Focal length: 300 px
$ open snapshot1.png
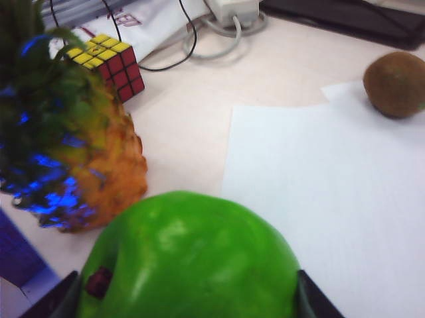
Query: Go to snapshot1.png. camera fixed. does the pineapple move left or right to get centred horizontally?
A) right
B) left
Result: A
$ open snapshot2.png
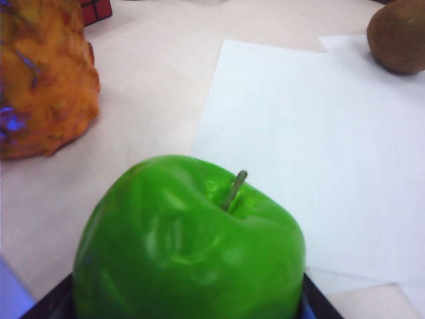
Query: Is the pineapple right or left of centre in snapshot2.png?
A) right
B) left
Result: B
